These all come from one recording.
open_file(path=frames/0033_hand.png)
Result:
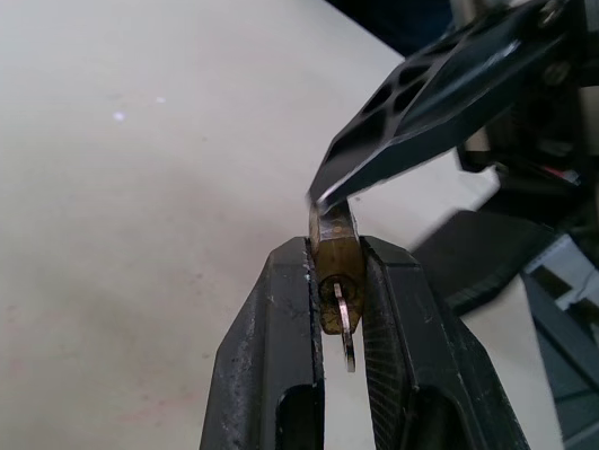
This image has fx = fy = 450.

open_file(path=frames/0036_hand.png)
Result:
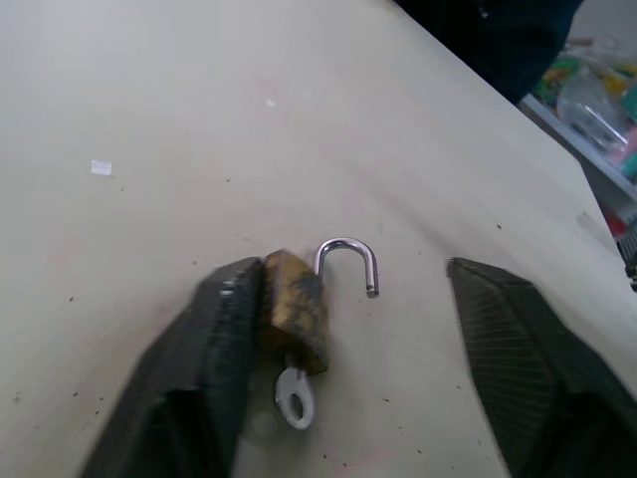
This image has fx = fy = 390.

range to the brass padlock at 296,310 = 3.8 inches
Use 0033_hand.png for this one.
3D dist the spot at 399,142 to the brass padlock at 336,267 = 1.1 inches
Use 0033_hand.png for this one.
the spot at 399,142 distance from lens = 3.4 inches
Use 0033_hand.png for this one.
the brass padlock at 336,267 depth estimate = 3.5 inches
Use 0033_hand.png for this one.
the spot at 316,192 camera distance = 3.8 inches
